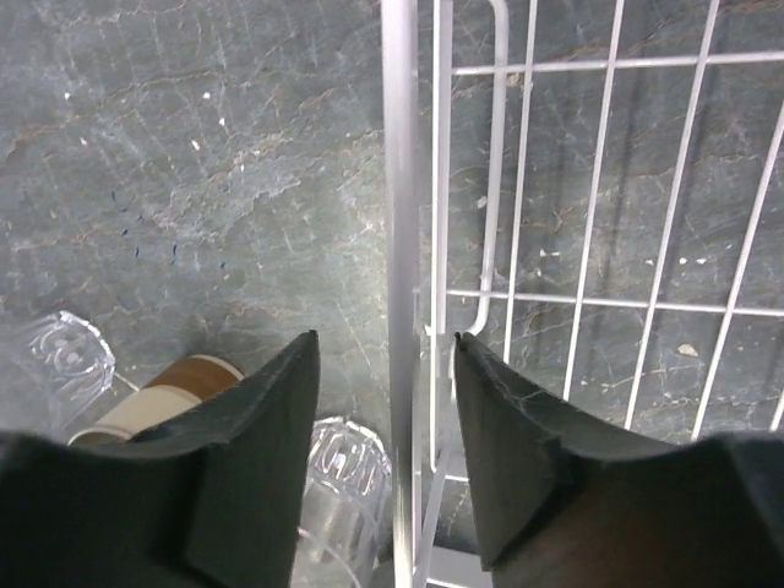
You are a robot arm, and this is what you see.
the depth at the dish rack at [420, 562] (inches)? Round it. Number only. 7
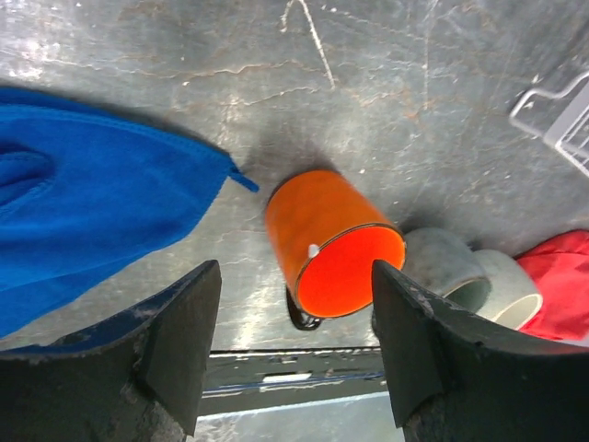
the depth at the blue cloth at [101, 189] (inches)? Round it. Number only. 9
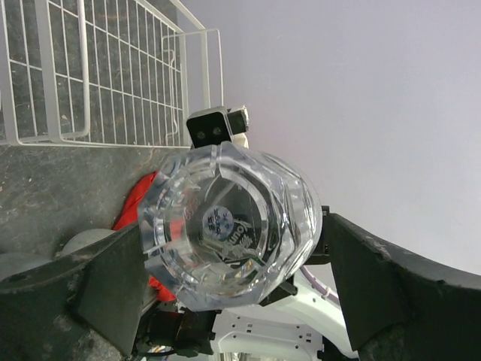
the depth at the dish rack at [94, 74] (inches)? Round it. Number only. 18
